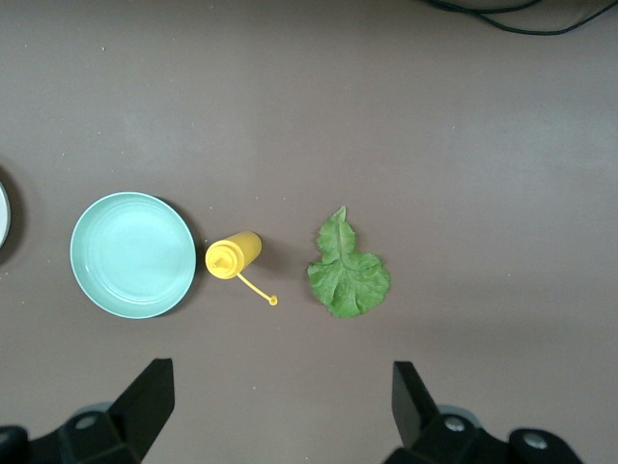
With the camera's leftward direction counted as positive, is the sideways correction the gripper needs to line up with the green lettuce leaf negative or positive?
Negative
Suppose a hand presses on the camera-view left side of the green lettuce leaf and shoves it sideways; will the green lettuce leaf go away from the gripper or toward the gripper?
Away from the gripper
